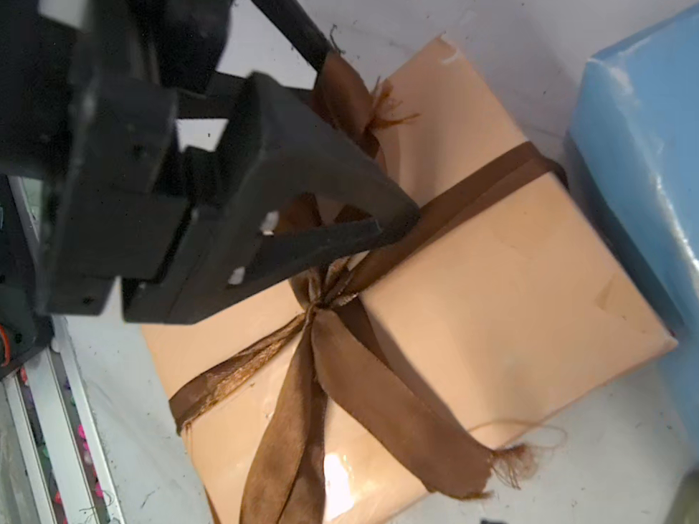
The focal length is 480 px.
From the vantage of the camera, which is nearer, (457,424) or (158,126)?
(158,126)

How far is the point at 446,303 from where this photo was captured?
0.526 ft

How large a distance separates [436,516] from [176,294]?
6.27 inches

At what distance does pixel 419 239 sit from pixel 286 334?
59 millimetres

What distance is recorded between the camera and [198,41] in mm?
109

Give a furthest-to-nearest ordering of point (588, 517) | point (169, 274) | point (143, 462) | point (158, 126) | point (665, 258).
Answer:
point (143, 462), point (588, 517), point (665, 258), point (169, 274), point (158, 126)

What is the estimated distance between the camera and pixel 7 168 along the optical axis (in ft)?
0.36

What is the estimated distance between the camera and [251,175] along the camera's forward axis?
0.10m

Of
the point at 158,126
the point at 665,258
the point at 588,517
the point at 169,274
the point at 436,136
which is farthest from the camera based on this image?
the point at 588,517

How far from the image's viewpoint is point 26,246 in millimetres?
333

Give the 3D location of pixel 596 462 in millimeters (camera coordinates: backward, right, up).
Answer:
(-193, 105, -79)

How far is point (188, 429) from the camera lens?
19.3 centimetres

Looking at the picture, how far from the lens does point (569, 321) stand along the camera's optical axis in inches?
5.73

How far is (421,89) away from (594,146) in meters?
0.06

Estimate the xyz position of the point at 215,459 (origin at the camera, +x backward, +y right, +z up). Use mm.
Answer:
(-186, -50, -70)

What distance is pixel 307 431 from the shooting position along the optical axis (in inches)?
6.61

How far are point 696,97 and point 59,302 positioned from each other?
0.17 metres

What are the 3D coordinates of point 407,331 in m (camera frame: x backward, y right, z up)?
(-0.164, 0.021, -0.022)

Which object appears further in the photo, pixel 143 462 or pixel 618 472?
pixel 143 462

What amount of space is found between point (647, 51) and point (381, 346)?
0.388 feet

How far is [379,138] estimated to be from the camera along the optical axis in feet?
0.59

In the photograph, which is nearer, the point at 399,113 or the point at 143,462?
the point at 399,113

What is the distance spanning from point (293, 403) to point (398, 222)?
6.9 cm
